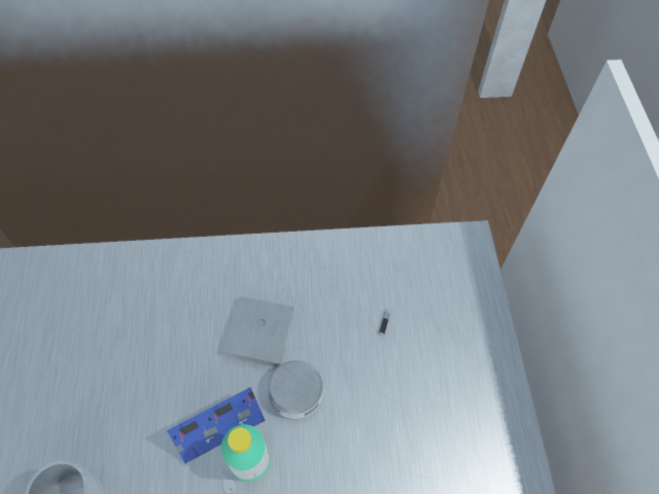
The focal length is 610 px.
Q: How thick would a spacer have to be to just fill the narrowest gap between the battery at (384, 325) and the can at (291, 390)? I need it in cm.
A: 12.6 centimetres
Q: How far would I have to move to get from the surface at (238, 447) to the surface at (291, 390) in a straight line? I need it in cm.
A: 15.4 centimetres
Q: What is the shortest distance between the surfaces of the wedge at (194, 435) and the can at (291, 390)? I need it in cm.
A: 1.9 centimetres
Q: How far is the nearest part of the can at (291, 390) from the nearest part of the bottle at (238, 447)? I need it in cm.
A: 5.1 centimetres
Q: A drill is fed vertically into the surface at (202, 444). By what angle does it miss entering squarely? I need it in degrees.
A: 60°
